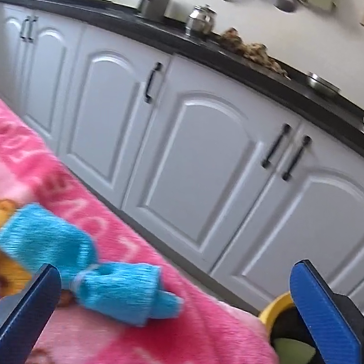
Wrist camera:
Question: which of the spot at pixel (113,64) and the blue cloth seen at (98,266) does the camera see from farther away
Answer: spot at pixel (113,64)

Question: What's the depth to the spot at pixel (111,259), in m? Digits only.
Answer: 0.277

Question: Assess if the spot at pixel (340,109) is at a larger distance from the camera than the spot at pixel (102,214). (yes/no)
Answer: Yes.

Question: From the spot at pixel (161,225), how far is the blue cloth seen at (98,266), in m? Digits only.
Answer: 0.735

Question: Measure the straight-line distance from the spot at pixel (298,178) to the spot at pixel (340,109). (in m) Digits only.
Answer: 0.477

